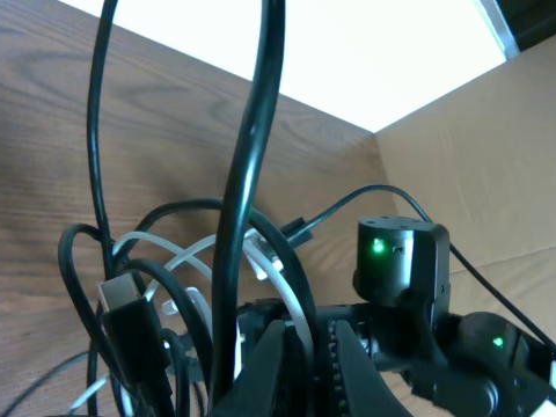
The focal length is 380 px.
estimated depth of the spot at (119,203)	17 inches
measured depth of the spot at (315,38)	24 inches
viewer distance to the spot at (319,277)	25 inches
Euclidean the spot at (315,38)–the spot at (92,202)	17 inches
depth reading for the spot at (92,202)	16 inches
